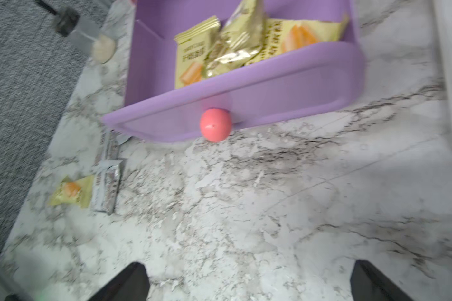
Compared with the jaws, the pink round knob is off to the left.
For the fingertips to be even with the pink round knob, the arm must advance 8.2 cm.
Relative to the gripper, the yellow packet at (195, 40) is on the left.
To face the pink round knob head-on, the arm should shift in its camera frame up.
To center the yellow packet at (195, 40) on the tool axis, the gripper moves 5.4 cm to the left and 8.5 cm up.
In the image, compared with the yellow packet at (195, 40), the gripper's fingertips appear lower.
